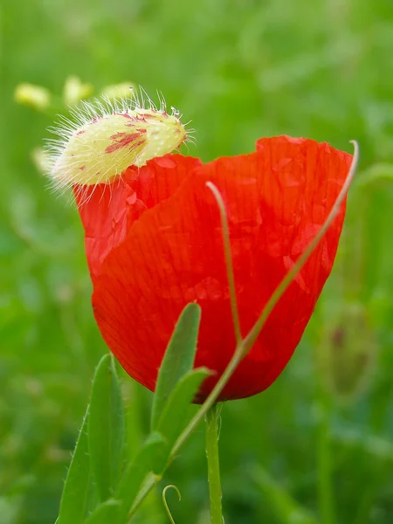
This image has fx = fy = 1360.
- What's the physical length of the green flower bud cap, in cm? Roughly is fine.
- about 2 centimetres
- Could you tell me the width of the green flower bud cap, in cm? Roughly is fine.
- about 1 centimetre
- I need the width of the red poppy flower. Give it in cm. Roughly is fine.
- about 4 centimetres
